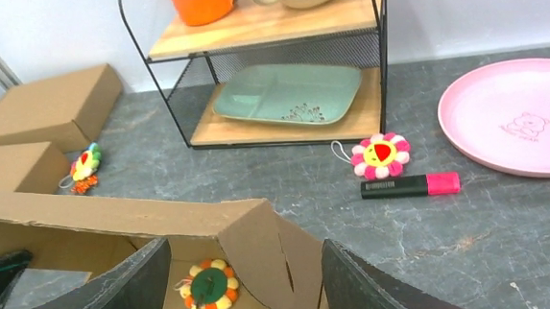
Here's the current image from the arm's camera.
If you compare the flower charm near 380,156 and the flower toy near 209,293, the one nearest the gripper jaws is the flower toy.
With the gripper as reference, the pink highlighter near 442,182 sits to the right.
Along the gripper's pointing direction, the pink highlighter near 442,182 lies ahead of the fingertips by 0.197 meters.
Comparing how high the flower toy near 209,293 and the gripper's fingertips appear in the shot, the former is lower.
